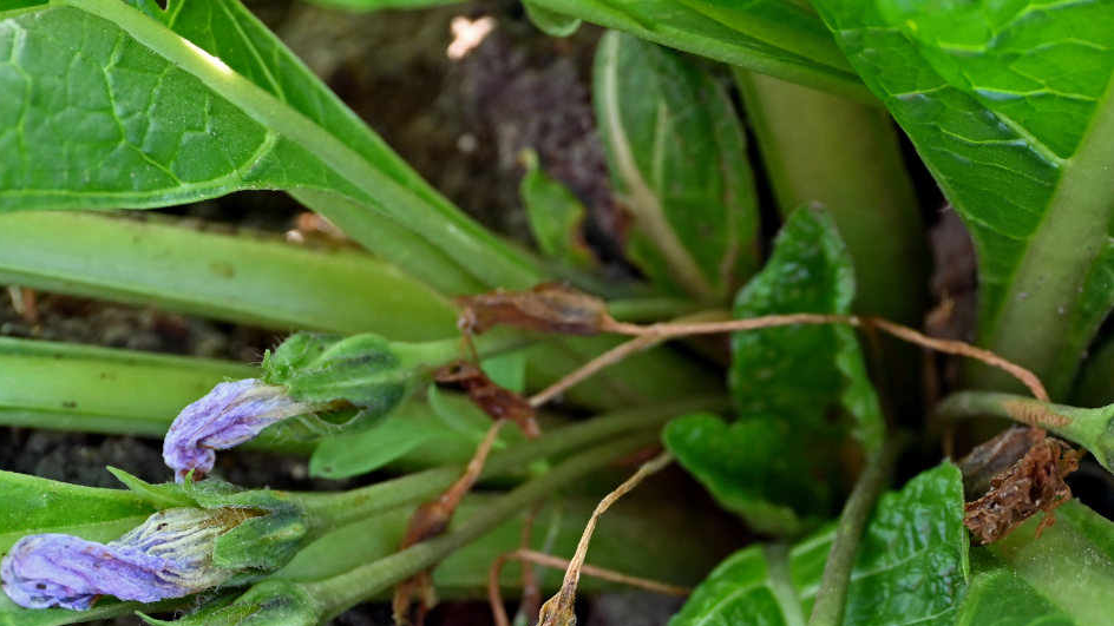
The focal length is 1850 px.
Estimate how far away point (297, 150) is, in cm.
18.3
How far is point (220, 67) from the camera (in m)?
0.18
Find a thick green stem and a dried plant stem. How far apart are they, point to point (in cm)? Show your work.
Thick green stem: at (161, 271), depth ~ 20.6 cm
Dried plant stem: at (775, 322), depth ~ 19.9 cm
Offset in the image plane ~ 6.7 cm
Depth offset = 20.6 - 19.9 = 0.7 cm
Total distance = sqrt(offset in the image plane**2 + depth offset**2) = sqrt(6.7**2 + 0.7**2) = 6.7 cm
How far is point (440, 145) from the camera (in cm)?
25.8
